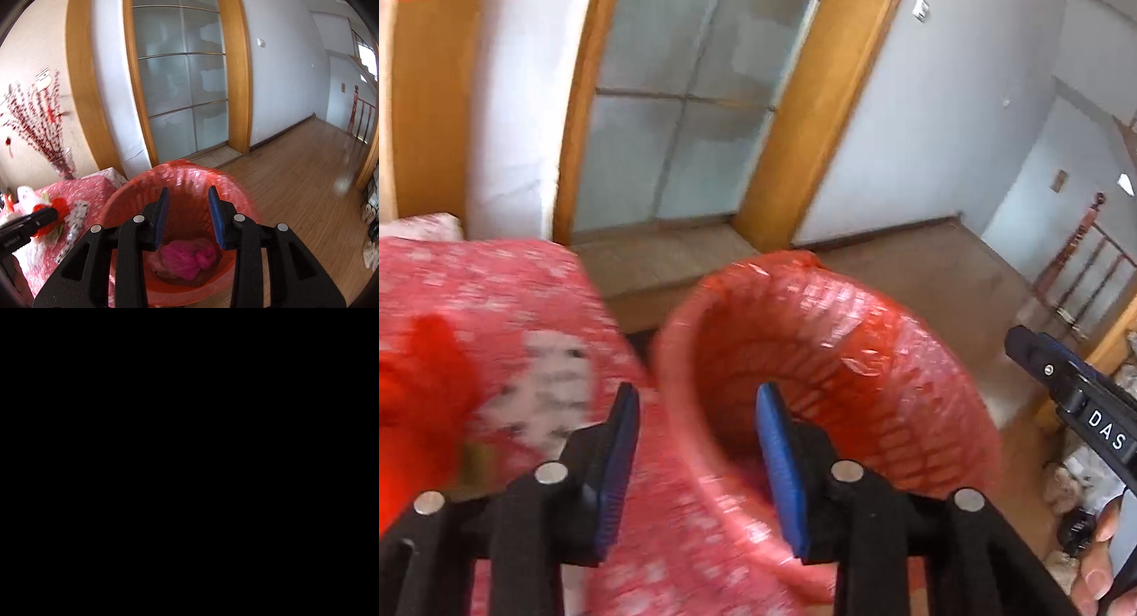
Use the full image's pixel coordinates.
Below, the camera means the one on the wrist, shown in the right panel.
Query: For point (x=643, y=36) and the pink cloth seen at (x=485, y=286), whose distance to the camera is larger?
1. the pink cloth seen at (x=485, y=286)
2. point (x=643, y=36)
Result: 2
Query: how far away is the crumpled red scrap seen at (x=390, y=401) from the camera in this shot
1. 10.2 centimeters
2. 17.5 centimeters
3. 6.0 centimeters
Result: 1
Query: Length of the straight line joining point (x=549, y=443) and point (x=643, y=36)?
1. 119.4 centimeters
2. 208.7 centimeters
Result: 1
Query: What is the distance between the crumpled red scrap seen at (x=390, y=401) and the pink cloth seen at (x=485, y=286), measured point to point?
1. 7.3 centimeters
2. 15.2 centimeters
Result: 2
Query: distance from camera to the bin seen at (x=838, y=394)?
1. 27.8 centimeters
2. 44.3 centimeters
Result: 2
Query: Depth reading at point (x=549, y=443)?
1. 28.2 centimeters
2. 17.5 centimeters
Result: 2
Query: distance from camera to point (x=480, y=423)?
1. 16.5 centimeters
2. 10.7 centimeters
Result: 1
